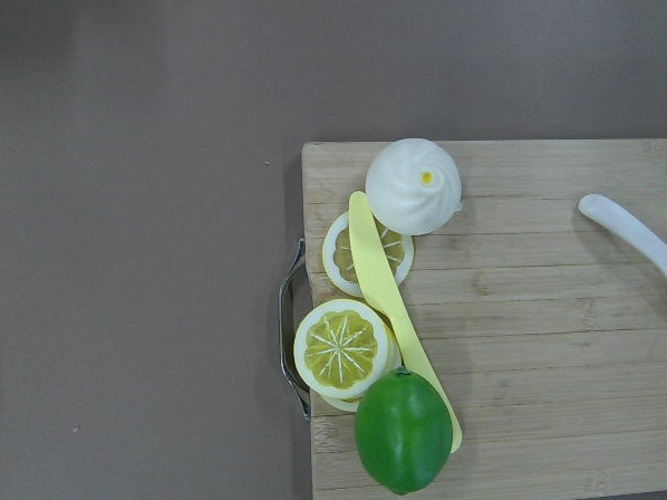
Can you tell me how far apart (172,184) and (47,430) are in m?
0.173

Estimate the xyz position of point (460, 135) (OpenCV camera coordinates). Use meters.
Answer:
(0.089, -0.080, 0.364)

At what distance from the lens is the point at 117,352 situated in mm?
330

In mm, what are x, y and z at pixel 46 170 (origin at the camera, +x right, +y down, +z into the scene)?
(-185, -51, 335)

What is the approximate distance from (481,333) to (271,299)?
0.139 meters

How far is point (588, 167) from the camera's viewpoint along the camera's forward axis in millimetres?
356

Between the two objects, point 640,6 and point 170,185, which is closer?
point 170,185

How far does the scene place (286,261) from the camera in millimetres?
345

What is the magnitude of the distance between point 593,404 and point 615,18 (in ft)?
0.915

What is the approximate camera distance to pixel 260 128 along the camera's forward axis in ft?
1.151

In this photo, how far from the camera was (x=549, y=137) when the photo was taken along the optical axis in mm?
370

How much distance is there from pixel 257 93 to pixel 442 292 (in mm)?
182

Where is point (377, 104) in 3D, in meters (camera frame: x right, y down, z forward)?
(0.030, -0.101, 0.360)

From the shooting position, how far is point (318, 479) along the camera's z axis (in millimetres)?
322

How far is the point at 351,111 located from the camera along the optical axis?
1.174ft

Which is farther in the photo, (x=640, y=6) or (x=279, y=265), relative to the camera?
(x=640, y=6)

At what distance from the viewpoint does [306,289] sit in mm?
345

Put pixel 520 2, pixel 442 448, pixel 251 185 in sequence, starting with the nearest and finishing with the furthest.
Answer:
pixel 442 448 < pixel 251 185 < pixel 520 2

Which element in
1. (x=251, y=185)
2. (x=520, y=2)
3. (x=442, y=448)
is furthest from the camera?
(x=520, y=2)

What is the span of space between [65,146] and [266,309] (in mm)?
168

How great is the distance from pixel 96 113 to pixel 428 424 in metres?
0.284

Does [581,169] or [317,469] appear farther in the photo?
[581,169]

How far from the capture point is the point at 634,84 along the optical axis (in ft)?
1.245
